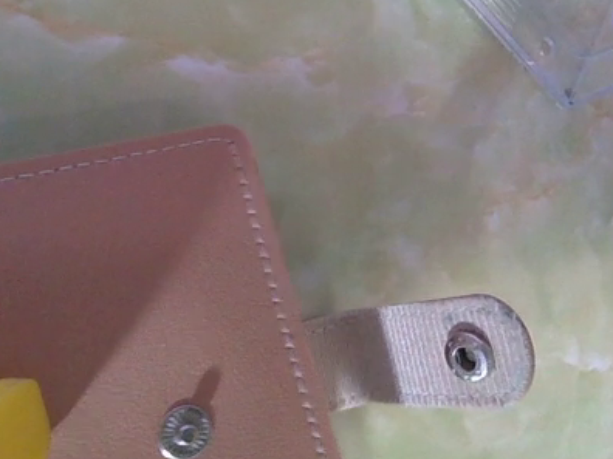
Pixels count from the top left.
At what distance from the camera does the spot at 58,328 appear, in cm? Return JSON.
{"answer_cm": 10.1}
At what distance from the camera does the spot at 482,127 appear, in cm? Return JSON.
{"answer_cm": 17.3}
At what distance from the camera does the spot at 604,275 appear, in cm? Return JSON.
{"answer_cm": 19.4}
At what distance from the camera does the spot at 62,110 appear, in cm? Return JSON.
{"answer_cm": 12.0}
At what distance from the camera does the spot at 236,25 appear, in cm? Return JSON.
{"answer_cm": 13.8}
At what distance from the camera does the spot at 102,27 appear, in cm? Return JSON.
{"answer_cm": 12.4}
